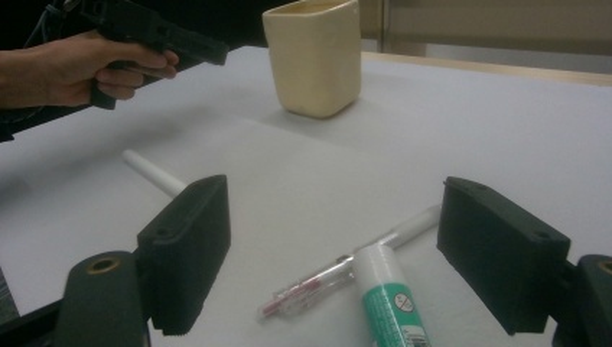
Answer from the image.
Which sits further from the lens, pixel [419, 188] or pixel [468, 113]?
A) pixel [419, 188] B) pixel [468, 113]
B)
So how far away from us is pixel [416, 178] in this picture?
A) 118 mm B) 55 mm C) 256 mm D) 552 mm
C)
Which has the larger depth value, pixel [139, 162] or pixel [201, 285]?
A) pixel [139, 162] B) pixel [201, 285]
A)
